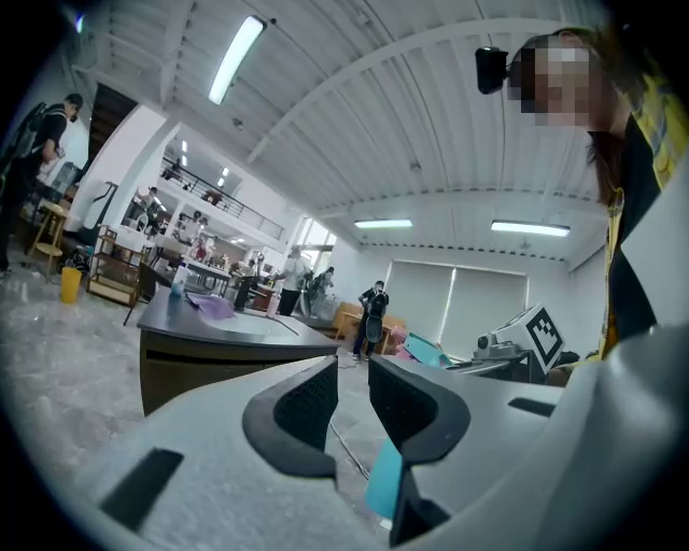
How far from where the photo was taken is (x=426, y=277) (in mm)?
3949

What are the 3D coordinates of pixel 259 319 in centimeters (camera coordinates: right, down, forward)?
(-48.7, 24.1, 80.8)

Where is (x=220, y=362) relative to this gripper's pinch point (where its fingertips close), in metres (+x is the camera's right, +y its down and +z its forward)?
(-0.398, 0.211, 0.272)

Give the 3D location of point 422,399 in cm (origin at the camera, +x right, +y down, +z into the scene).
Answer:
(3.4, 5.8, 6.1)

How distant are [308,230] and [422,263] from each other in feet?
12.494

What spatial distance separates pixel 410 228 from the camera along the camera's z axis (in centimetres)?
342.0

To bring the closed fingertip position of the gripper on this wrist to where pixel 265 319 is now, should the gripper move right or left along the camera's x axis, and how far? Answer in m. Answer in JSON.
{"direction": "left", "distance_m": 0.481}

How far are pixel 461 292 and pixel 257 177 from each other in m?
4.994

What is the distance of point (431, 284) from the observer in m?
3.847

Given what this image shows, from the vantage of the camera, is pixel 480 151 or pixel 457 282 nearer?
pixel 480 151

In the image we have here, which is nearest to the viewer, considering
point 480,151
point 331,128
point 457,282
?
point 480,151

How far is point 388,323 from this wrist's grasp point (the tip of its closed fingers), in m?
3.982

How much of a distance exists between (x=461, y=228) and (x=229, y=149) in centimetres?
443.6

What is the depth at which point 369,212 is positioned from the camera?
303.8 cm

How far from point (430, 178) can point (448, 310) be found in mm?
2938

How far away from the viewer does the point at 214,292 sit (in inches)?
92.58

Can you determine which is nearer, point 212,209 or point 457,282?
point 457,282

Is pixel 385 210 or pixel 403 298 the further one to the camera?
pixel 403 298

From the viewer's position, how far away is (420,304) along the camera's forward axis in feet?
12.669

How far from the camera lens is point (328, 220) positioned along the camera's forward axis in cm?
394.7

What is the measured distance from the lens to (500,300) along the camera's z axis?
2853 millimetres

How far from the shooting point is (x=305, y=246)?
5372mm

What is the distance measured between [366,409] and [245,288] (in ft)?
5.384

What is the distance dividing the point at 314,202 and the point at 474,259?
3.971 metres

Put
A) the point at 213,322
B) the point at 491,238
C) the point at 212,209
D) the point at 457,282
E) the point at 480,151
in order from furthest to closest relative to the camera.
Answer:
the point at 212,209 > the point at 457,282 > the point at 491,238 > the point at 480,151 > the point at 213,322

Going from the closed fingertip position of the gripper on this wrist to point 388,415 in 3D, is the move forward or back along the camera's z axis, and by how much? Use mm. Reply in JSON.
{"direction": "back", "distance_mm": 34}

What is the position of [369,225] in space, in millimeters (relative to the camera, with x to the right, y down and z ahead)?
(397, -963, 3063)
